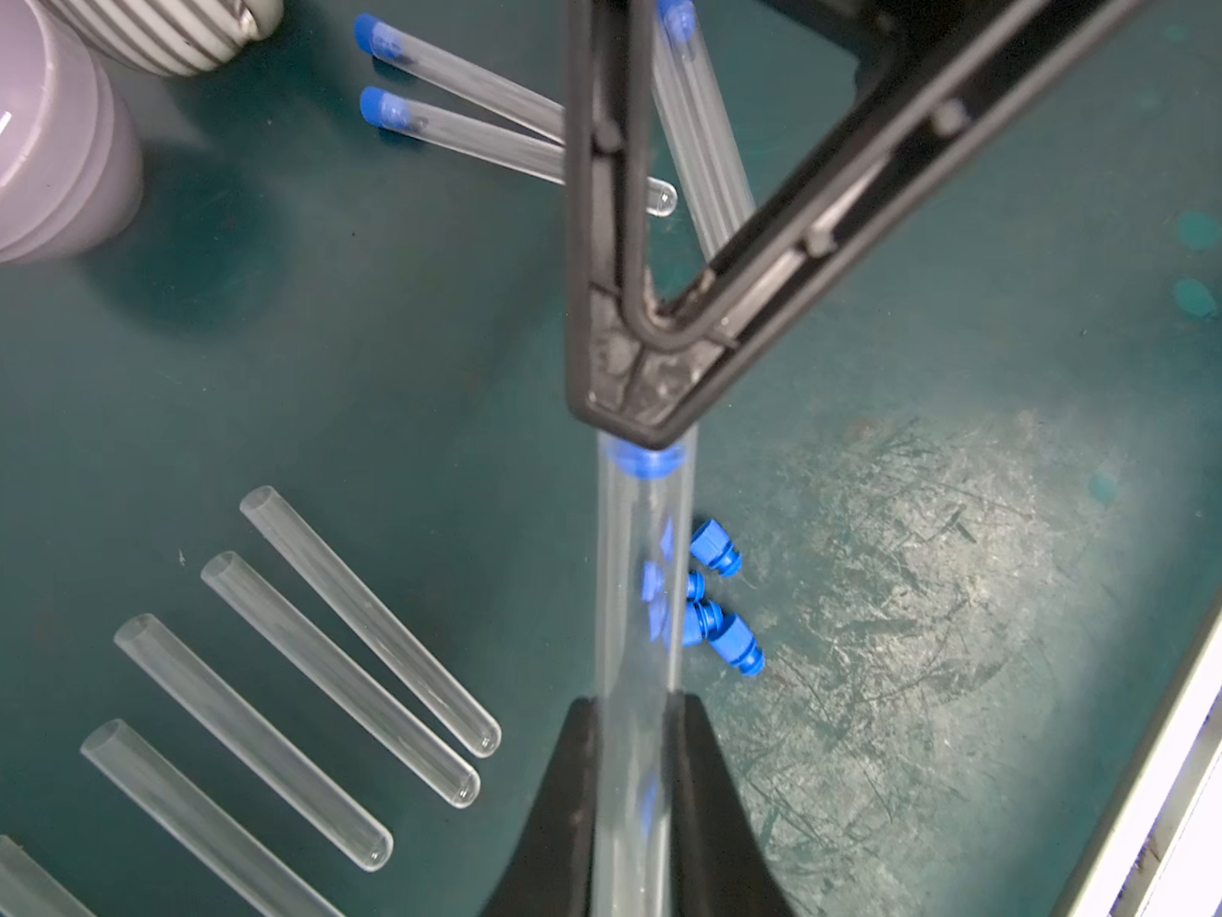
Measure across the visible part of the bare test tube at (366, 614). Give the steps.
Actual size: about 15.5 cm
Opposite edges: (250, 493), (495, 749)
Size in the image = sqrt((495 - 250)^2 + (749 - 493)^2) = 354 px
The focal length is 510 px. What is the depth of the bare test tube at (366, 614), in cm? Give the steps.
Depth = focal length * actual size / size in the image = 510 * 15.5 / 354 = 22.3 cm
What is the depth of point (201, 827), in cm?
21.8
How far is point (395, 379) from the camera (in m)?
0.237
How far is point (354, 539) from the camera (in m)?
0.229
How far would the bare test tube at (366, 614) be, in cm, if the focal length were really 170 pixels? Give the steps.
Depth = focal length * actual size / size in the image = 170 * 15.5 / 354 = 7.4 cm
